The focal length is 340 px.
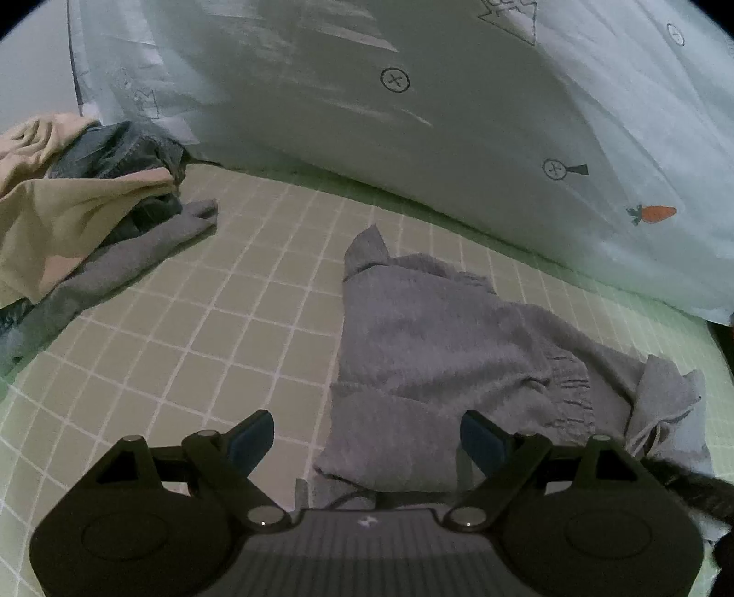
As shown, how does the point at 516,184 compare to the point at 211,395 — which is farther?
the point at 516,184

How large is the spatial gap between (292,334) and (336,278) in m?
0.077

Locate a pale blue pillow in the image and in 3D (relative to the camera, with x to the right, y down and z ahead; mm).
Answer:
(413, 114), at (48, -195, 322)

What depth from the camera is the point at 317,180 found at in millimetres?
447

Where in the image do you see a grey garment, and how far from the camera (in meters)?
(436, 345), 0.237 meters

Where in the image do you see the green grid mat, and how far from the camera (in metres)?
(206, 321), 0.257 metres

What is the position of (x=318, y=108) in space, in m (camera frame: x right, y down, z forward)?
(-0.054, -0.217, 0.344)

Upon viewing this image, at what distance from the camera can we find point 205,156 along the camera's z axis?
0.438 m

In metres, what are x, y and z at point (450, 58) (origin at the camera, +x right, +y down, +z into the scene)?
(0.078, -0.233, 0.262)

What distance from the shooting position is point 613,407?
26.7cm

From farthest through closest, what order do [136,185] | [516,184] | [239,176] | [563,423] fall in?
[239,176]
[516,184]
[136,185]
[563,423]

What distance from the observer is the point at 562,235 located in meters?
0.391

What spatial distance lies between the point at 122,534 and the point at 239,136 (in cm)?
47.2

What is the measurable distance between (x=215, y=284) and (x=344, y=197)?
212 mm

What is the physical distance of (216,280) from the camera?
0.953 ft

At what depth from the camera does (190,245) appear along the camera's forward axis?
0.318 meters

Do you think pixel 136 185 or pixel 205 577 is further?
pixel 136 185

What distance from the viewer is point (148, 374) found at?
8.43 inches

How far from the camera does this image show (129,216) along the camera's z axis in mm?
271

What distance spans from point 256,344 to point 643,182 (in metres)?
0.449
